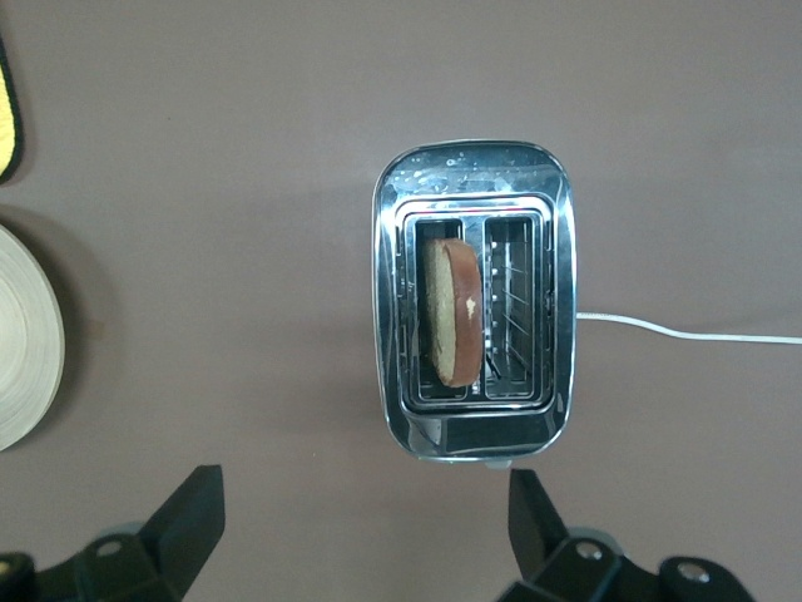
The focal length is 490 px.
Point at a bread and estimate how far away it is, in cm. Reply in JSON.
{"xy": [455, 306], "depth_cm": 31.7}
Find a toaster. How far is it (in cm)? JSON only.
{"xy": [496, 195], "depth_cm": 35.5}
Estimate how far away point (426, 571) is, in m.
0.59
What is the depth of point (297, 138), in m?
0.53
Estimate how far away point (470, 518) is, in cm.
58.2
